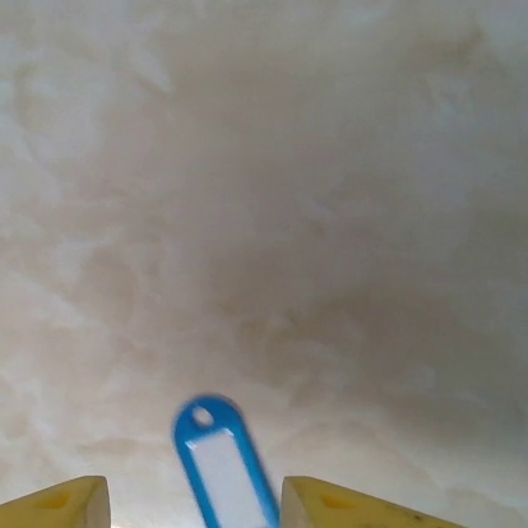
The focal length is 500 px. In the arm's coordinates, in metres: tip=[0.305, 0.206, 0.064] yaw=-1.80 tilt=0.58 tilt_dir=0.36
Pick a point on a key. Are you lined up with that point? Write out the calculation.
Key: pixel (225, 478)
Going straight down, the gripper lands at: (259, 436)
Offset right in the picture ~ -0.011 m
Offset up in the picture ~ -0.014 m
Picture right, in the arm's axes = (cos(yaw), sin(yaw)) = (cos(-1.80), sin(-1.80)) = (-0.227, -0.974)
Picture up, in the arm's axes = (-sin(yaw), cos(yaw)) = (0.974, -0.227)
Move = offset right * picture right + offset up * picture up = -0.011 * (-0.227, -0.974) + (-0.014) * (0.974, -0.227) = (-0.011, 0.014) m
Goal = tip + move = (0.305, 0.206) + (-0.011, 0.014) = (0.294, 0.220) m
Length of the move = sqrt((-0.011)**2 + 0.014**2) = 0.018 m
Lined up (within 0.02 m)? 0.018 < 0.02, so yes
